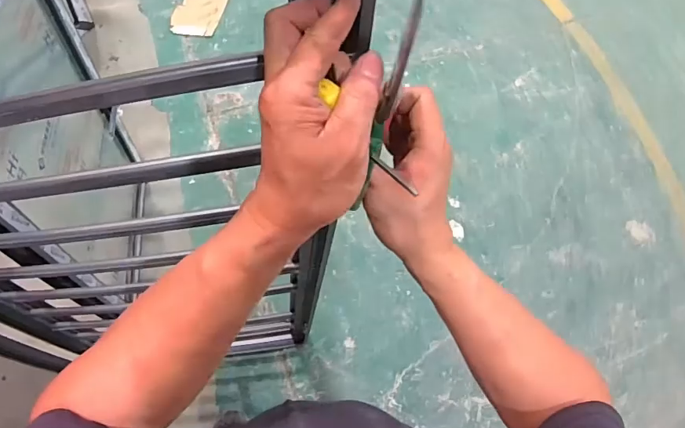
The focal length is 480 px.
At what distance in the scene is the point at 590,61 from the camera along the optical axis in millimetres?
2042

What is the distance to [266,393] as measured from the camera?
1373mm

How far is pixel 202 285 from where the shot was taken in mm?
312

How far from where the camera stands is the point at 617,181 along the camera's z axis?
1.810 m

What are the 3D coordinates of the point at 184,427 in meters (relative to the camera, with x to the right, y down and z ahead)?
(-0.420, 0.653, 1.287)

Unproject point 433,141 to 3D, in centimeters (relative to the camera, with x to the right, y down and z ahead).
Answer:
(7.1, -5.3, 36.8)

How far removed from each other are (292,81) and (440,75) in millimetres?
1786

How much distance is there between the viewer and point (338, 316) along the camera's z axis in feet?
4.999

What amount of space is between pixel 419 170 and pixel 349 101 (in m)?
0.104

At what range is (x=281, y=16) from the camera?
0.299 meters

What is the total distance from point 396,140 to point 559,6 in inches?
87.96

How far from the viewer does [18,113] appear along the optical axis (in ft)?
1.051

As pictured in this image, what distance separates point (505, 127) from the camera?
1.837 metres

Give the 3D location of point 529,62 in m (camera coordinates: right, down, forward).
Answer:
(0.890, -0.631, 2.022)

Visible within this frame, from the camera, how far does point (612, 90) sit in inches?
78.13
